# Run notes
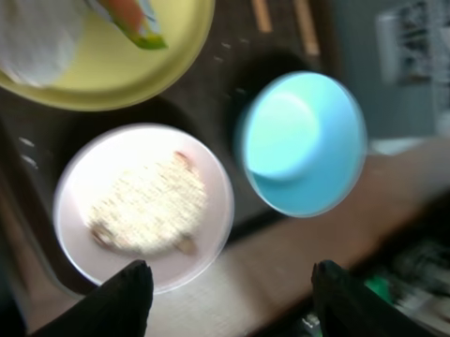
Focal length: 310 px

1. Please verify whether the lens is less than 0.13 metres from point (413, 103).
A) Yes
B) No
B)
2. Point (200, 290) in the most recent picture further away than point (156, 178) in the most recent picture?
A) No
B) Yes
B)
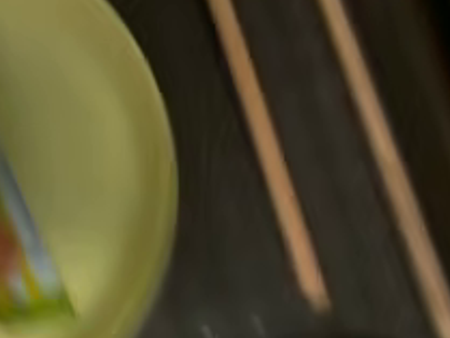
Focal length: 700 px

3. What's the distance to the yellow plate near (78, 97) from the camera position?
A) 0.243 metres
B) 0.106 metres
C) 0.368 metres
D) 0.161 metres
A)
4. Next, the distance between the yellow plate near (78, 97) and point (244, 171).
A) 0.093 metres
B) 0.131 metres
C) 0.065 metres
C)
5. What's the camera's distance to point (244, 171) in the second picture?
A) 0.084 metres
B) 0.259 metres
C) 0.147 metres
B)
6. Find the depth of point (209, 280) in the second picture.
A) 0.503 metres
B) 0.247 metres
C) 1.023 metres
B)
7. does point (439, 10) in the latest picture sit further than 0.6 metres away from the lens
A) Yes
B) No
B)
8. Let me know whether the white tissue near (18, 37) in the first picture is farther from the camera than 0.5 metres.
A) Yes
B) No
B)
